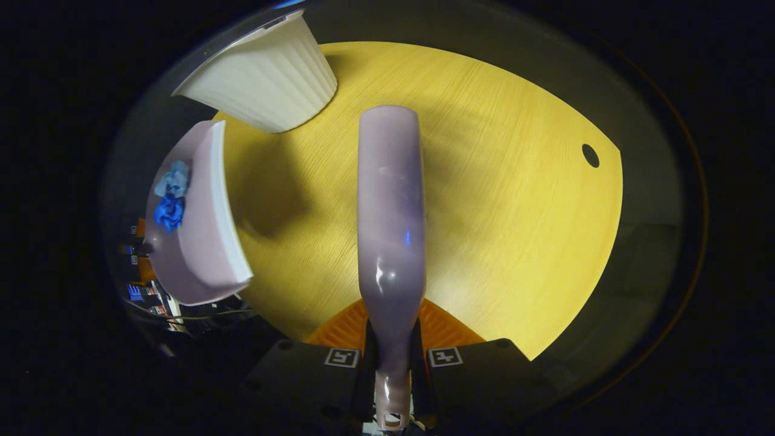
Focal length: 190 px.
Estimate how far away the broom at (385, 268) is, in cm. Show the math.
True size ≈ 3.2 cm
Edge pixels: (358, 269), (425, 267)
Apparent size = sqrt((425 - 358)^2 + (269 - 267)^2) = 67 px
Depth = focal length * true size / apparent size = 190 * 3.2 / 67 = 9.1 cm
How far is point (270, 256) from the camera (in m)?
0.157
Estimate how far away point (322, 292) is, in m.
0.152
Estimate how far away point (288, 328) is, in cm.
15.9
